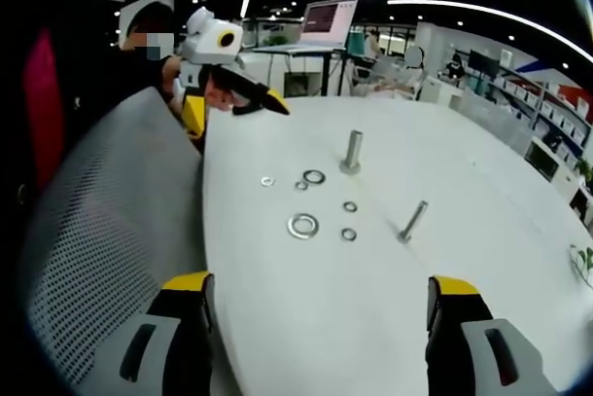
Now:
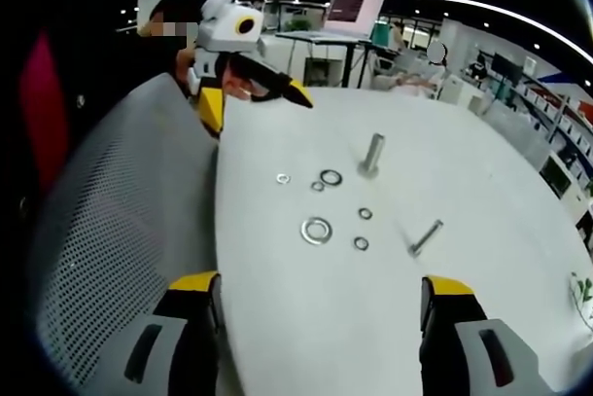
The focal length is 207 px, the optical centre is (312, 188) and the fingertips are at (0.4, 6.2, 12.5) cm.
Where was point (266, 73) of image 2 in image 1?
[246, 84]
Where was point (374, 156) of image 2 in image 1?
[354, 152]
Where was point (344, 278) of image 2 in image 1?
[335, 269]
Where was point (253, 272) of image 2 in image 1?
[243, 271]
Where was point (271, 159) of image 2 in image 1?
[255, 164]
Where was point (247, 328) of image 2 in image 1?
[242, 327]
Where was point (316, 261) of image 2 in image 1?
[305, 254]
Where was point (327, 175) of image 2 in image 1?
[310, 175]
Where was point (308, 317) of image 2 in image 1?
[302, 311]
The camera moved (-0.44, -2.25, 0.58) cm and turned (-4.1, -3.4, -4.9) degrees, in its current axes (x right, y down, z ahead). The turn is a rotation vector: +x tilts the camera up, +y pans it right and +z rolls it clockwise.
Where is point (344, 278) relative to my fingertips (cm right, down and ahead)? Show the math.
Same point in image 1: (335, 269)
Lens distortion: too large to triangulate
Depth ≈ 19.5 cm
Right of the camera ≈ 3.3 cm
Down from the camera ≈ 9.2 cm
Offset = (right, down, depth) - fingertips = (3.3, 9.2, 19.5) - (0.4, 6.2, 12.5) = (2.9, 3.0, 7.0) cm
Between the fingers? no
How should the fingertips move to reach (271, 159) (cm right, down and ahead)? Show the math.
Same point in image 1: (255, 164)
Lens distortion: small
Without the rotation = (255, 164) rotated by (4.1, 3.4, 4.9) degrees = (270, 145)
Parallax in y = 145 - 159 = -14 px
Pixels from centre = 145 - 188 = -43 px
Depth = (focal length × move down - pixels from centre × move ahead) / parallax = (207 × (-2.25) - (-43) × 0.58) / (-14) = (-465.75 - (-24.94)) / (-14) = -440.81 / (-14) = 31.5 cm
Right of the camera ≈ -6.3 cm
Down from the camera ≈ -4.6 cm
Offset = (right, down, depth) - fingertips = (-6.3, -4.6, 31.5) - (0.4, 6.2, 12.5) = (-6.7, -10.8, 19.0) cm
Between the fingers? no
